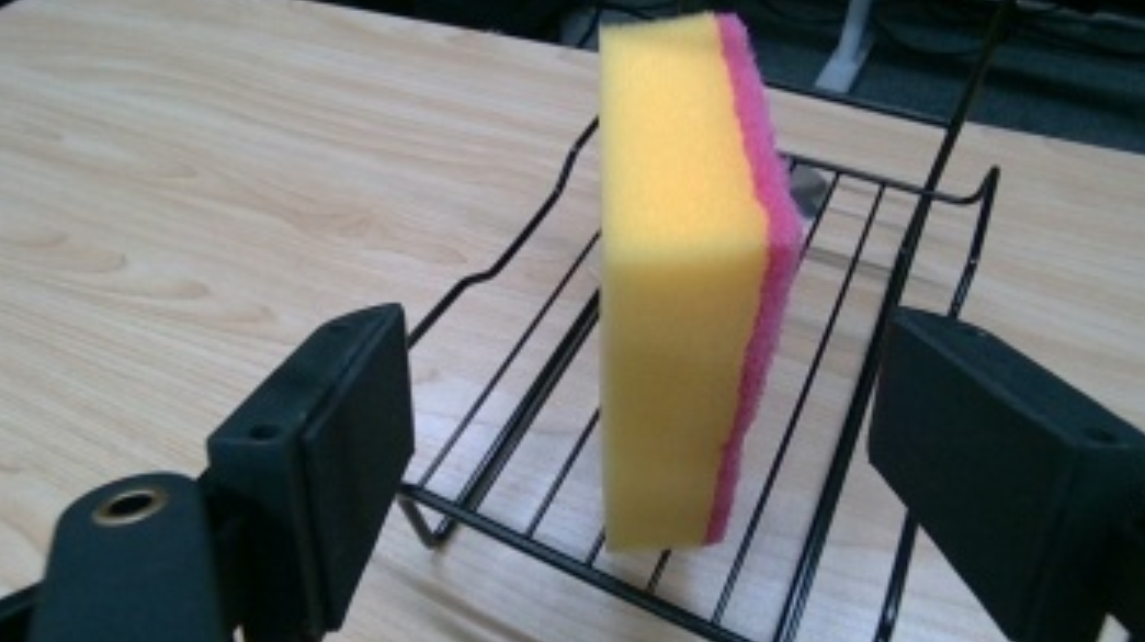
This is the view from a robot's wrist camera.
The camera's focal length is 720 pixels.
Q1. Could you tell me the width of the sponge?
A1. About 2.9 cm.

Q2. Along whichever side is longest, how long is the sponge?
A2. About 11.9 cm.

